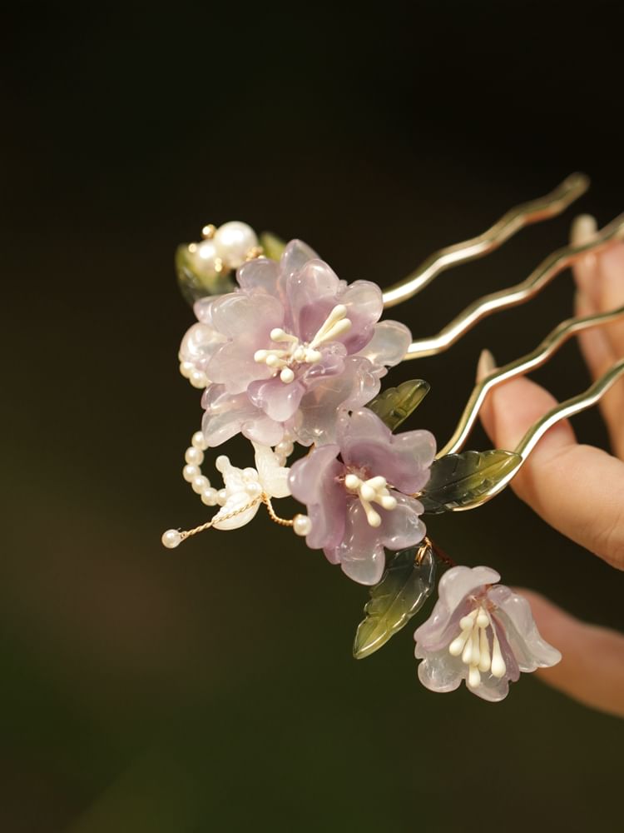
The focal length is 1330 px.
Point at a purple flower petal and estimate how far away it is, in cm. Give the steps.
Pixel: (321, 495)
Opposite edges: (315, 448), (328, 546)
Size in the image = sqrt((328 - 315)^2 + (546 - 448)^2) = 99 px
Actual size ≈ 1.5 cm
Depth = focal length * actual size / size in the image = 1330 * 1.5 / 99 = 20.2 cm
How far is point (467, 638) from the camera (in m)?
0.210
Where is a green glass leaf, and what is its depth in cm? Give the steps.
Pixel: (395, 598)
Opposite edges: (356, 659), (429, 546)
Size in the image = sqrt((429 - 356)^2 + (659 - 546)^2) = 135 px
Actual size ≈ 2.2 cm
Depth = focal length * actual size / size in the image = 1330 * 2.2 / 135 = 21.7 cm
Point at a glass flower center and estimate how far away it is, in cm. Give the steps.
Pixel: (302, 348)
Opposite edges: (267, 366), (348, 318)
Size in the image = sqrt((348 - 267)^2 + (366 - 318)^2) = 94 px
Actual size ≈ 1.5 cm
Depth = focal length * actual size / size in the image = 1330 * 1.5 / 94 = 21.2 cm
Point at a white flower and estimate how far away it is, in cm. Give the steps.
Pixel: (250, 487)
Opposite edges: (215, 528), (276, 455)
Size in the image = sqrt((276 - 215)^2 + (528 - 455)^2) = 95 px
Actual size ≈ 1.6 cm
Depth = focal length * actual size / size in the image = 1330 * 1.6 / 95 = 22.4 cm
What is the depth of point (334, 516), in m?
0.209
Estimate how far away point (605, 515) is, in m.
0.223
